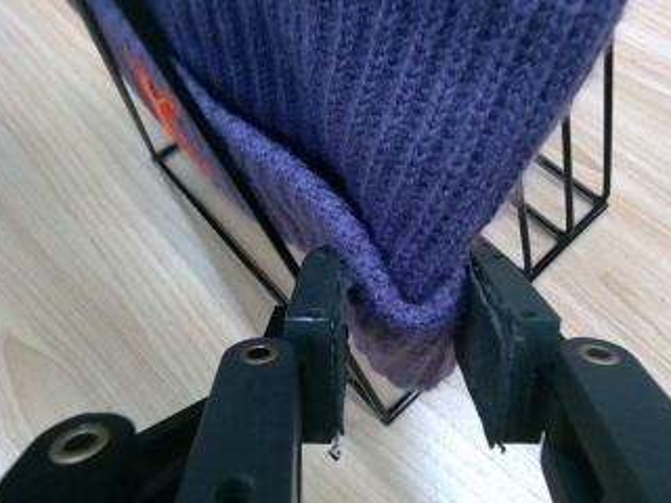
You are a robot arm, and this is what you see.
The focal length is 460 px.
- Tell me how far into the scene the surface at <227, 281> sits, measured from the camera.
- Approximately 22.7 cm.
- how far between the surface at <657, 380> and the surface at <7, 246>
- Around 32.2 cm, point to point.
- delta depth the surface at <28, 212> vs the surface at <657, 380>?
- Roughly 6.6 cm farther from the camera.
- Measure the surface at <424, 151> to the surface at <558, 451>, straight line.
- My estimate is 4.8 cm.
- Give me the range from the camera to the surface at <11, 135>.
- Around 28.2 cm.
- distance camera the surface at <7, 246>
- About 24.7 cm.
